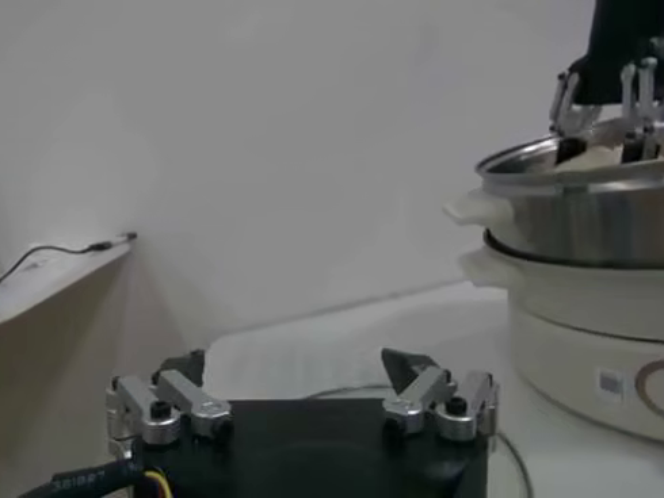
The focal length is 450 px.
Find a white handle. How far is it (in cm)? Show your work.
Location: (479, 207)
Endpoints: (443, 206), (512, 209)
Apparent size = sqrt((512 - 443)**2 + (209 - 206)**2) = 69 px
Physical size ~ 6.2 cm
Distance from the camera = focal length * physical size / apparent size = 450 * 6.2 / 69 = 40.4 cm
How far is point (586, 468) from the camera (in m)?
0.33
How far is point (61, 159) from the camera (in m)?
0.75
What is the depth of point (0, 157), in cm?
76.5
